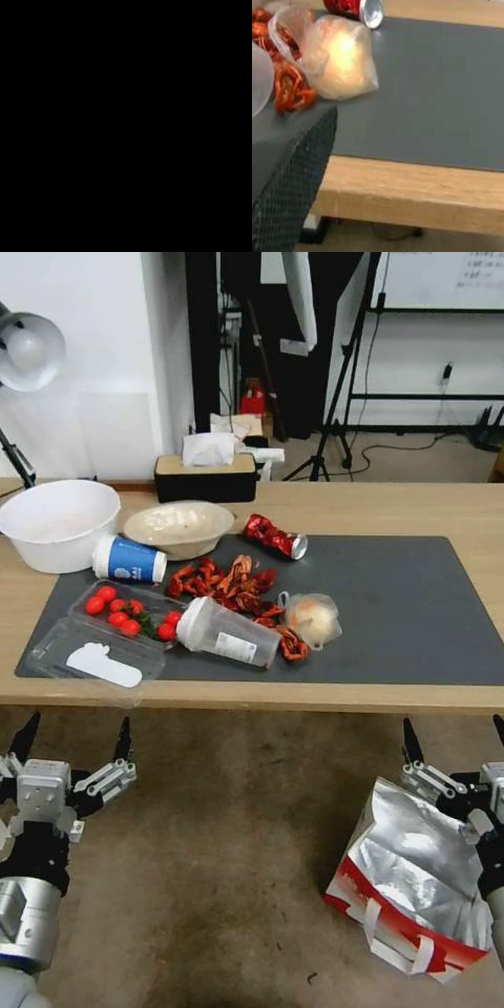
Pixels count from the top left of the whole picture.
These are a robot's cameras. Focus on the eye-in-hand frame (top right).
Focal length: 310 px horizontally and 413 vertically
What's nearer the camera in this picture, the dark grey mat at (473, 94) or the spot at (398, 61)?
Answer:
The dark grey mat at (473, 94) is nearer the lens.
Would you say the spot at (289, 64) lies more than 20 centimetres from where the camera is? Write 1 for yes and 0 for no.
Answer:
1
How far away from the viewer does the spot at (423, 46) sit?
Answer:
I'd say 19.0 inches.
